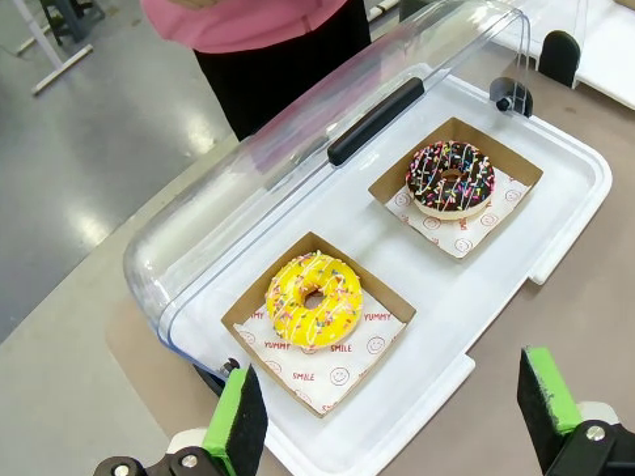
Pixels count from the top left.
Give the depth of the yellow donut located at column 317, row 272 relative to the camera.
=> 44.8 centimeters
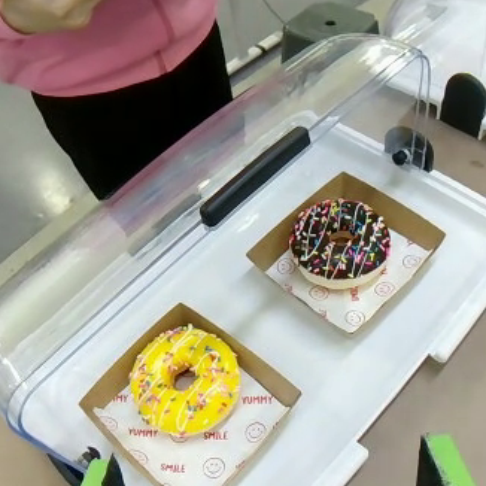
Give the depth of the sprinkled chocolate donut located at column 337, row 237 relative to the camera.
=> 48.7 centimeters
